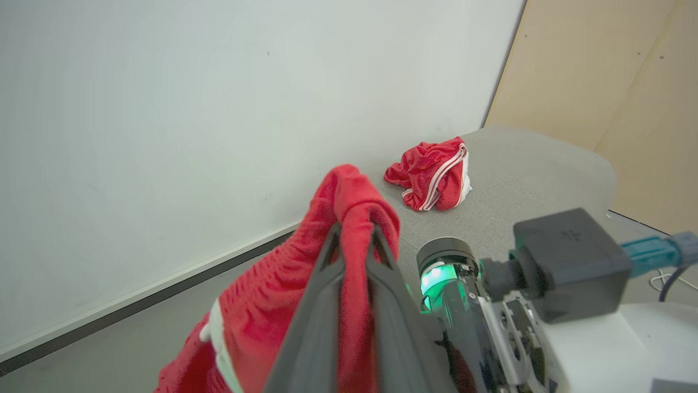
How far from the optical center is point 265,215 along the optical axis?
2.811 ft

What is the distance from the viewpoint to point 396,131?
1118mm

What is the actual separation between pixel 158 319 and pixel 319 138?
0.685m

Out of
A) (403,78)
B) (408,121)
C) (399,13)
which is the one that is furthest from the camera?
(408,121)

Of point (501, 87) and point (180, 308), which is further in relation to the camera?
point (501, 87)

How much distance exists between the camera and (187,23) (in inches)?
19.75

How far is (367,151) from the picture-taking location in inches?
41.33

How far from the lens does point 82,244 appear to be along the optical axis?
54.7cm

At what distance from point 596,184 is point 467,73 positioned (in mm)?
829

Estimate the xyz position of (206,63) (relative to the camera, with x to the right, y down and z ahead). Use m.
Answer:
(-0.303, -0.307, 0.555)

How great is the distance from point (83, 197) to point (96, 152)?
0.329 ft

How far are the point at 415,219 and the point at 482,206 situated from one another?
0.159 meters

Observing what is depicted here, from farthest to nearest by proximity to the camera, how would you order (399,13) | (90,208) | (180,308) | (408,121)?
(408,121) → (399,13) → (180,308) → (90,208)

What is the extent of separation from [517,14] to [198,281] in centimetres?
190.9

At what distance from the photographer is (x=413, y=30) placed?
90.7cm

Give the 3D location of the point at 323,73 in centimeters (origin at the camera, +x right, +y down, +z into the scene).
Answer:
(-7.4, -38.2, 75.6)

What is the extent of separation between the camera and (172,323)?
2.253ft

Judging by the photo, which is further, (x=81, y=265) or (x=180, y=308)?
(x=180, y=308)

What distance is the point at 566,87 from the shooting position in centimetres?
125.0

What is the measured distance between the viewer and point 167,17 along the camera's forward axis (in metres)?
0.476

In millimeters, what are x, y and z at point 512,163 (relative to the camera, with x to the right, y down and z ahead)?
(472, -129, 763)

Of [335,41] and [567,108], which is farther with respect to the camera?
[567,108]

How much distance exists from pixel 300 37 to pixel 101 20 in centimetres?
39.8
